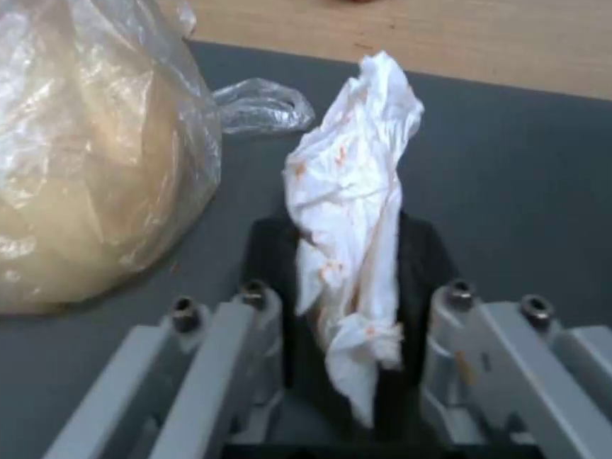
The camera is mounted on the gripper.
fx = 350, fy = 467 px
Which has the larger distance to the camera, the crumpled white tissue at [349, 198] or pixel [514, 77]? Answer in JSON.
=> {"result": "pixel [514, 77]"}
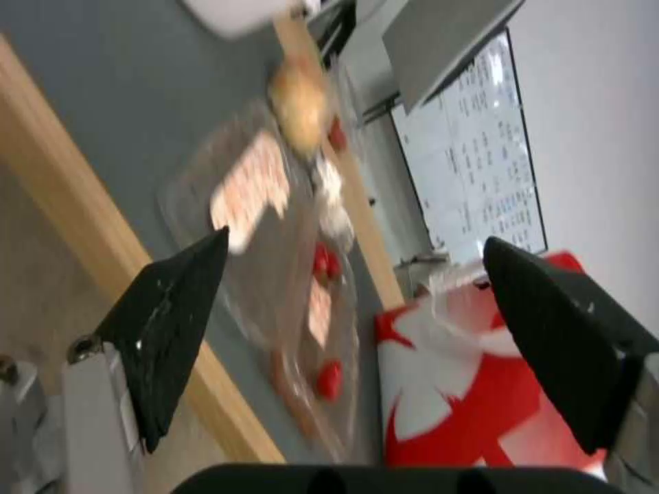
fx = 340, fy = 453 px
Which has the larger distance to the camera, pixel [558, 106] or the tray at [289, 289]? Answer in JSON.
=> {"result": "pixel [558, 106]"}
